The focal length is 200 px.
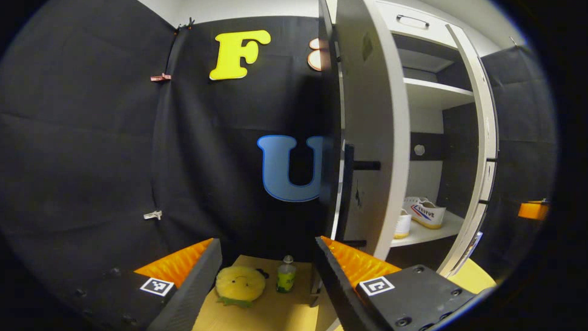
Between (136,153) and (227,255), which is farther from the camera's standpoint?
(227,255)

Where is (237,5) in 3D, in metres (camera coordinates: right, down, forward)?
(-0.280, -1.041, 0.703)

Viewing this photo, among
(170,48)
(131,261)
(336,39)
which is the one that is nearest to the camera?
(336,39)

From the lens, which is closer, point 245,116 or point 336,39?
point 336,39

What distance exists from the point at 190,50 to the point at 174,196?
33.50 inches

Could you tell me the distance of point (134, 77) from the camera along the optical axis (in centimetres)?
51.8

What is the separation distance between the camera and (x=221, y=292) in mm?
442

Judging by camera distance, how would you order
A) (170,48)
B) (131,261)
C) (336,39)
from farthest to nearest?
(170,48)
(131,261)
(336,39)

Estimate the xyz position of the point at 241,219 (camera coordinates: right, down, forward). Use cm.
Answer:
(-21.9, 26.9, 79.2)

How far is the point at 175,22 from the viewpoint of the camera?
0.703 m

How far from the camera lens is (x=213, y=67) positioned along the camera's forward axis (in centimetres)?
73.6

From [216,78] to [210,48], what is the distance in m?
0.219

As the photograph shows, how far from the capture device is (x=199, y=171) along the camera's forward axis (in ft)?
2.523

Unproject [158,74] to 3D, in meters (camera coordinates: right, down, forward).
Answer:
(-0.643, -0.493, 0.661)

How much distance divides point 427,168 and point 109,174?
3.977ft

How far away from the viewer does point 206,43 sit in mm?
721

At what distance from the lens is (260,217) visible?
0.794m

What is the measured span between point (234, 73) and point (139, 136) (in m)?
0.527

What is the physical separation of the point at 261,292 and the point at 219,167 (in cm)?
58.0

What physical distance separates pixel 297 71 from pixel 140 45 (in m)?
0.747

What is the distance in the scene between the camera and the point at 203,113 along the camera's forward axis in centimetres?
75.3

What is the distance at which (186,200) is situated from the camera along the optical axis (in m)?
0.772

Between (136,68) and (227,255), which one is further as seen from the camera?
(227,255)
